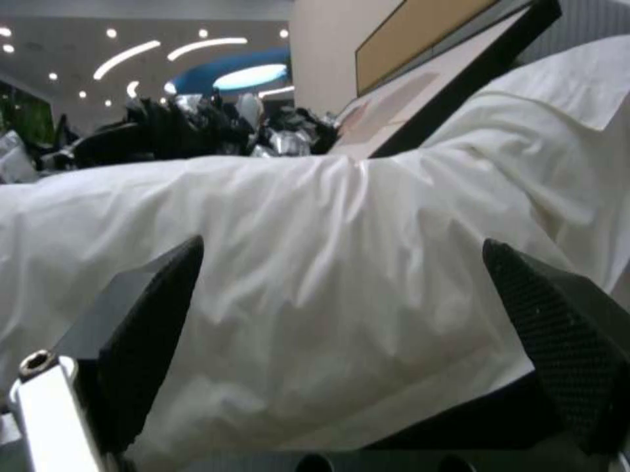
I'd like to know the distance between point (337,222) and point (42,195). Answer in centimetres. ~29 centimeters
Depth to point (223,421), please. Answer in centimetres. ~31 centimeters
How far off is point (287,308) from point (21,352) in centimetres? ~23 centimeters
